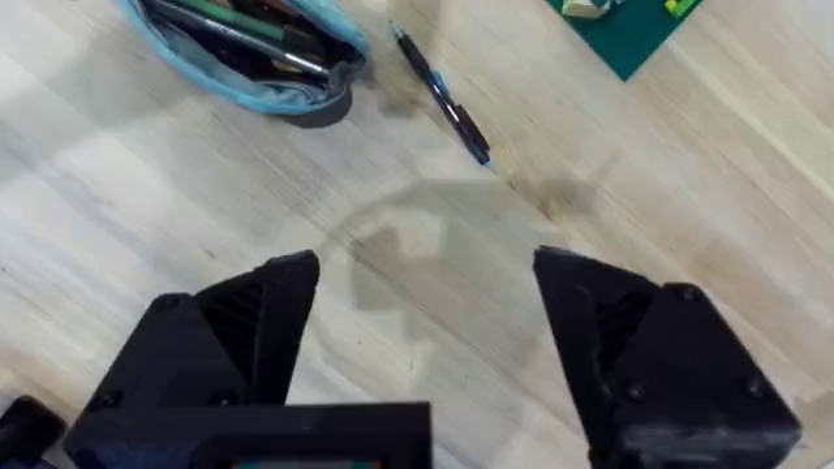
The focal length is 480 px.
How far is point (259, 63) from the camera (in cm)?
37.3
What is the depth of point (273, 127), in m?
0.41
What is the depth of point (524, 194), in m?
0.42
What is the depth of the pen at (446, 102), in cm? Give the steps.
True size ≈ 14.1 cm
Endpoints: (392, 26), (489, 161)
Size in the image = √((489 - 392)² + (161 - 26)²) = 166 px
Depth = focal length × true size / size in the image = 480 × 14.1 / 166 = 40.8 cm
